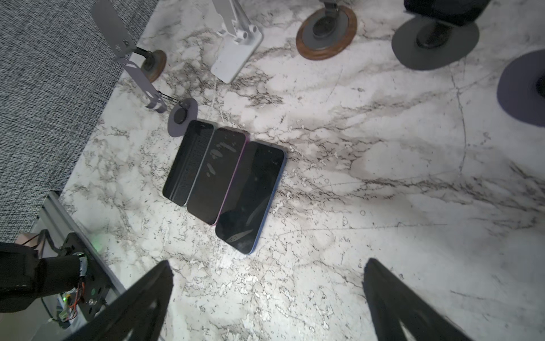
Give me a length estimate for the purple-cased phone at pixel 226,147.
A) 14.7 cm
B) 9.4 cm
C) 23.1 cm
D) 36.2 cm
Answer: A) 14.7 cm
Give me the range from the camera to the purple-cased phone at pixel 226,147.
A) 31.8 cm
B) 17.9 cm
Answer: A) 31.8 cm
